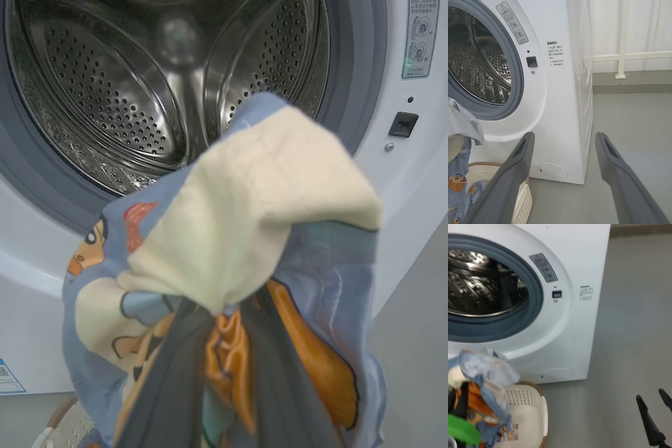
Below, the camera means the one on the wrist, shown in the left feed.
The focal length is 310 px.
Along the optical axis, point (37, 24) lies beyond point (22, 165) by 18.9 cm.
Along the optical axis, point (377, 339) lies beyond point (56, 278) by 28.3 cm.
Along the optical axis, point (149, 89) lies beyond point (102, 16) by 7.3 cm.
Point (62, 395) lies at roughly 46.0 cm from the camera.
